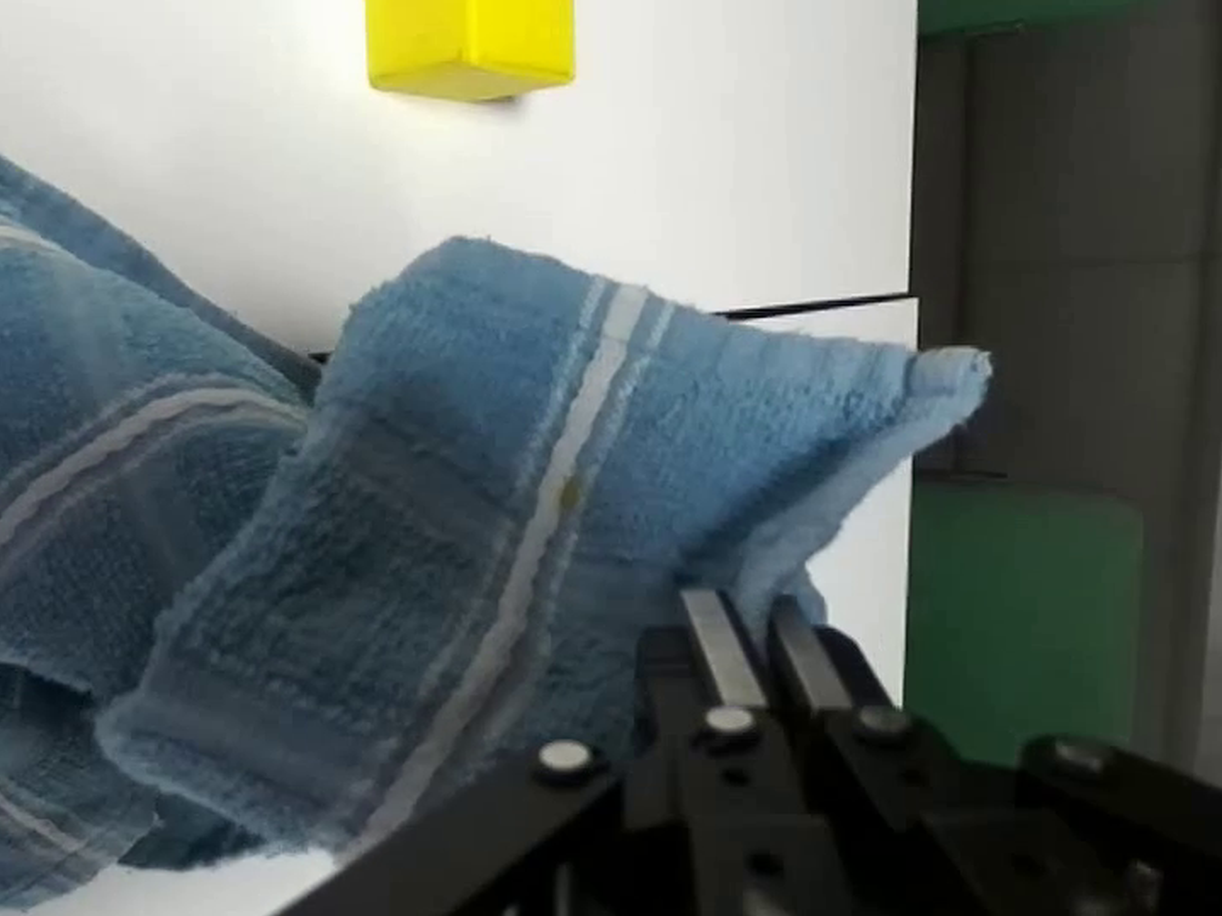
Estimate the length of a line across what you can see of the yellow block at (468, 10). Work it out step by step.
Real size ~ 6.6 cm
Opposite edges: (364, 10), (573, 10)
Apparent size = 573 - 364 = 209 px
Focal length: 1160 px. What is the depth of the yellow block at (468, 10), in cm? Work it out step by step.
Depth = focal length * real size / apparent size = 1160 * 6.6 / 209 = 36.6 cm
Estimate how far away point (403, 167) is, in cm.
39.5
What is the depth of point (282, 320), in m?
0.37
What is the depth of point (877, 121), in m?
0.63
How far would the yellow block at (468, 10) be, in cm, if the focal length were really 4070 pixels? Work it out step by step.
Depth = focal length * real size / apparent size = 4070 * 6.6 / 209 = 128.5 cm
